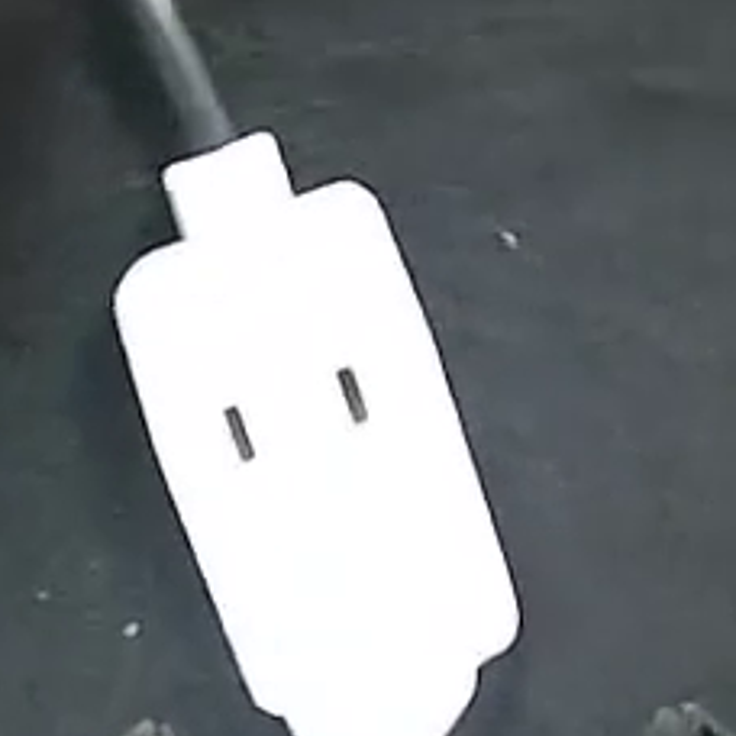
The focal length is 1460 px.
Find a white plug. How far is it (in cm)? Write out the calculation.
Location: (279, 343)
Endpoints: (192, 545), (466, 447)
Span in the image = √((466 − 192)² + (545 − 447)²) = 291 px
Actual span ≈ 2.9 cm
Distance from the camera = focal length × actual span / span in the image = 1460 × 2.9 / 291 = 14.5 cm
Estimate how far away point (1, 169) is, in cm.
15.2
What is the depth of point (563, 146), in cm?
16.1
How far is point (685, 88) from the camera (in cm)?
16.1
